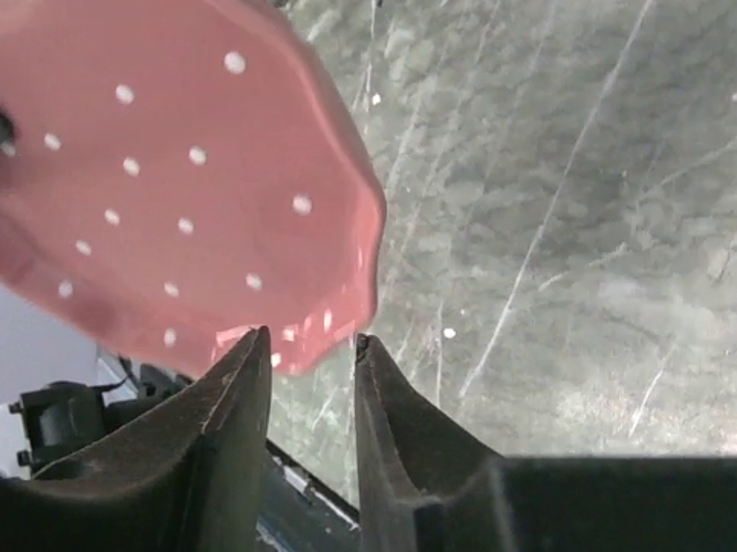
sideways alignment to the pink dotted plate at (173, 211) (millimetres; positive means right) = -54
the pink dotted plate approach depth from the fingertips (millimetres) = 89
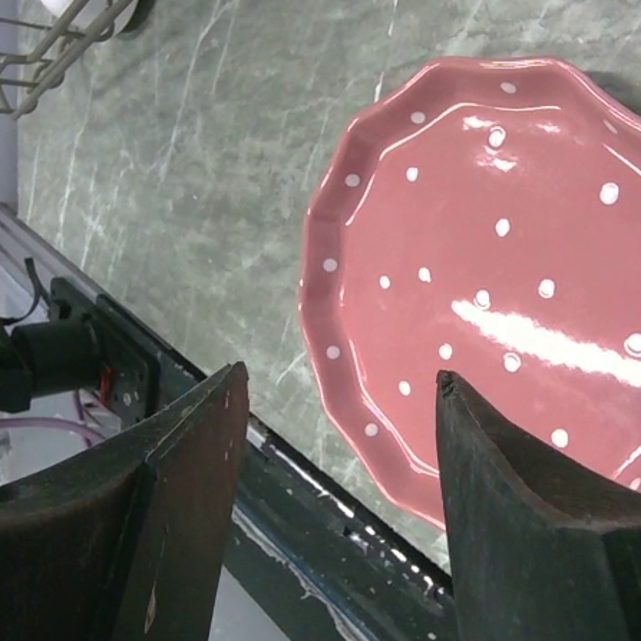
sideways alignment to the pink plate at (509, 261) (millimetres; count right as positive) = 63
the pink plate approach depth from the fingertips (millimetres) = 89
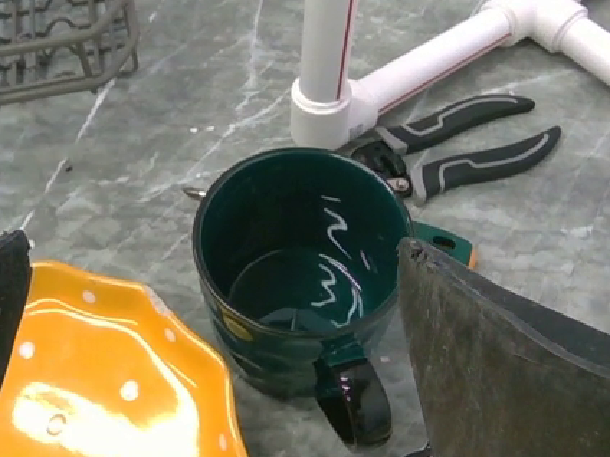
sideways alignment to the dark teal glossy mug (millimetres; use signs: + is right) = 39
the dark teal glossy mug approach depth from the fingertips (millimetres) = 98
